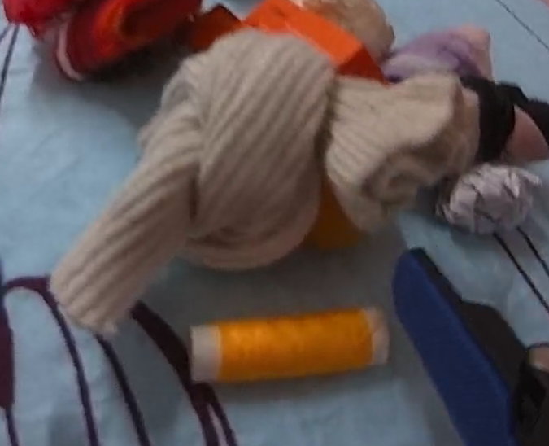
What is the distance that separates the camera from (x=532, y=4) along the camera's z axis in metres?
0.39

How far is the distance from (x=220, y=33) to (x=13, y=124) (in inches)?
3.83

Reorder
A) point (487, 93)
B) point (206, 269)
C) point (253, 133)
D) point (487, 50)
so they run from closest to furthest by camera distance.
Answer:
point (253, 133), point (206, 269), point (487, 93), point (487, 50)

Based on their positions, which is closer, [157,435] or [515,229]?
[157,435]

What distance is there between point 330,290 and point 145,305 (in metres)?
0.06

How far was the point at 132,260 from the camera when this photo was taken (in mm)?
122

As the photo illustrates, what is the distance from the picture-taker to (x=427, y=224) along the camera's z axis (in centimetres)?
19.6

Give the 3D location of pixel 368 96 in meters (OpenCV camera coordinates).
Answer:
(0.026, -0.034, 0.133)

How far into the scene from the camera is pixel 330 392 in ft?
0.48

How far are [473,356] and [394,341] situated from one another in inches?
3.07

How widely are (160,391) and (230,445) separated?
0.03 metres

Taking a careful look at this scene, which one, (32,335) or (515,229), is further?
(515,229)

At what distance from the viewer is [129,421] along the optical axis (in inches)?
5.08

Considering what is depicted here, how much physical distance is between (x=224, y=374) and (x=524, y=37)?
341 millimetres

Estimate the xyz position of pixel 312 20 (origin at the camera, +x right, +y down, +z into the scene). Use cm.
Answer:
(1.8, -8.3, 19.6)

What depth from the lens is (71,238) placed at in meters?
0.16

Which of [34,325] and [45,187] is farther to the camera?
[45,187]

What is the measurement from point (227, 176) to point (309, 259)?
57 mm

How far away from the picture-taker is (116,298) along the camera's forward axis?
0.12 m

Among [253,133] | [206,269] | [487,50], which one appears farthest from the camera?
[487,50]

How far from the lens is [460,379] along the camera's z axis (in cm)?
8.8

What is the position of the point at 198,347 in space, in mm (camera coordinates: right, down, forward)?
(-20, 34, 133)

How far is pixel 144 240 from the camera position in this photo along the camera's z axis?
12.6 cm
